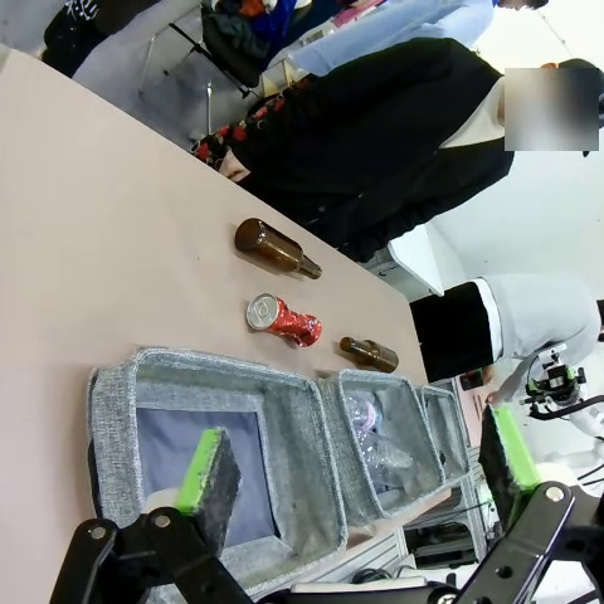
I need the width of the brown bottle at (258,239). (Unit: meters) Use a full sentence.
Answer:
The width across the brown bottle at (258,239) works out to 0.05 m.
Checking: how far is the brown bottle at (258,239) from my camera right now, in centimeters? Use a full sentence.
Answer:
The camera is separated from the brown bottle at (258,239) by 64 cm.
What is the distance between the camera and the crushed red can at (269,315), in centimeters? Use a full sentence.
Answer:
The crushed red can at (269,315) lies at roughly 61 cm from the camera.
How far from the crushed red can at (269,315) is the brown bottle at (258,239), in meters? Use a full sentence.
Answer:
The vector from the brown bottle at (258,239) to the crushed red can at (269,315) has a length of 0.11 m.
